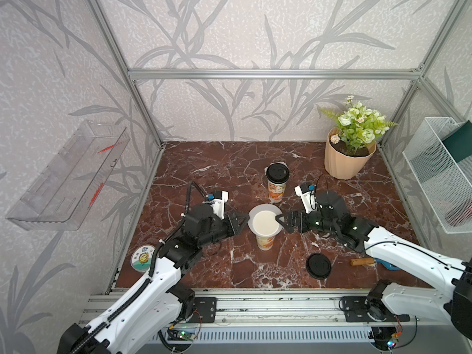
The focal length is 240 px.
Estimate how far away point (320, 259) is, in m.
0.841
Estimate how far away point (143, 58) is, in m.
0.931
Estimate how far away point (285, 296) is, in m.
0.789
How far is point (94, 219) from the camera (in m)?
0.808
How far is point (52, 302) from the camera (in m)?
0.643
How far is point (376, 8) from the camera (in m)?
0.804
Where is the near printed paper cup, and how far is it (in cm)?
(276, 190), 92.0 cm
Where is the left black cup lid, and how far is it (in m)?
(276, 173), 0.881 m
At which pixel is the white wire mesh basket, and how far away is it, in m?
(461, 185), 0.645 m
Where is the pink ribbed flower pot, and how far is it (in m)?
(340, 164), 0.981 m
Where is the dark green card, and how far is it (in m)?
(461, 143), 0.740 m
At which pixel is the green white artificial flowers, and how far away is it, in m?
(358, 125), 0.853 m
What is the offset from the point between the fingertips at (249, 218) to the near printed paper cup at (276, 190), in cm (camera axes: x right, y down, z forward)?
9.9, -7.1, 15.1
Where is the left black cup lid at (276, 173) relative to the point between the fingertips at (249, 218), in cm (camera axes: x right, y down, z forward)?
9.5, -14.1, 11.2
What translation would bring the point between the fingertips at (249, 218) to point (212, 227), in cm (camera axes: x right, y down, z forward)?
-10.1, 0.1, -10.6
